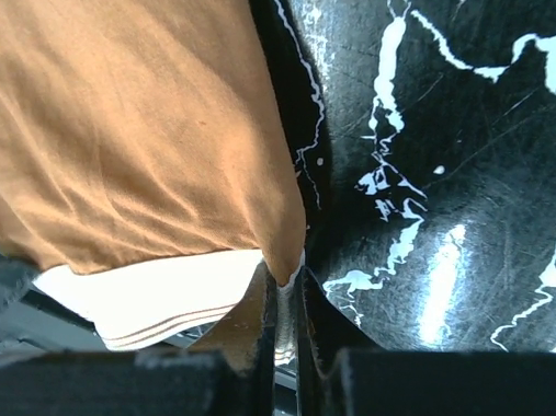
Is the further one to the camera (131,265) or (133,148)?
(131,265)

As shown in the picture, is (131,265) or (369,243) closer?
(369,243)

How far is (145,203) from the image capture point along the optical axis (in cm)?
14.1

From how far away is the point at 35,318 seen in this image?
307 millimetres

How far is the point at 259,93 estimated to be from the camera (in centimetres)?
10.7

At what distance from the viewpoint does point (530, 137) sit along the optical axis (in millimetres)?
91

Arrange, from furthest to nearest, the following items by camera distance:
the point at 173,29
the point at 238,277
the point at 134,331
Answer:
the point at 134,331 → the point at 238,277 → the point at 173,29

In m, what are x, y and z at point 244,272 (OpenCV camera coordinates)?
(-0.012, 0.022, 0.150)

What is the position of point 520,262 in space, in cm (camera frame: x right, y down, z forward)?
(6.5, 1.4, 11.1)

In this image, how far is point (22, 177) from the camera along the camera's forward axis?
0.530ft

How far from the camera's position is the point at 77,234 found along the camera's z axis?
0.548 ft

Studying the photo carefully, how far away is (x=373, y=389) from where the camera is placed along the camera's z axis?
0.118 ft

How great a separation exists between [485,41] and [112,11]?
0.087m

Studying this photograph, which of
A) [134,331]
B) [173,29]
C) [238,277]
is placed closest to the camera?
[173,29]

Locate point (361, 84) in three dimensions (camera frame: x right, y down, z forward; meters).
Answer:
(0.020, -0.029, 0.100)

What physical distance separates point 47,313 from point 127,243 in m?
0.176

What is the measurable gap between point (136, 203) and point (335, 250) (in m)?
0.066

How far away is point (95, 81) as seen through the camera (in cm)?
12.4

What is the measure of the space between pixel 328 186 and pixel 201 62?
0.048 metres

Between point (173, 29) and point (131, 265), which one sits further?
point (131, 265)

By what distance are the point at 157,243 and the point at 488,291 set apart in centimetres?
10.9

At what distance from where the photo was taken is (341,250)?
137 mm

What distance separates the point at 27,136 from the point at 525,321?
0.170 metres
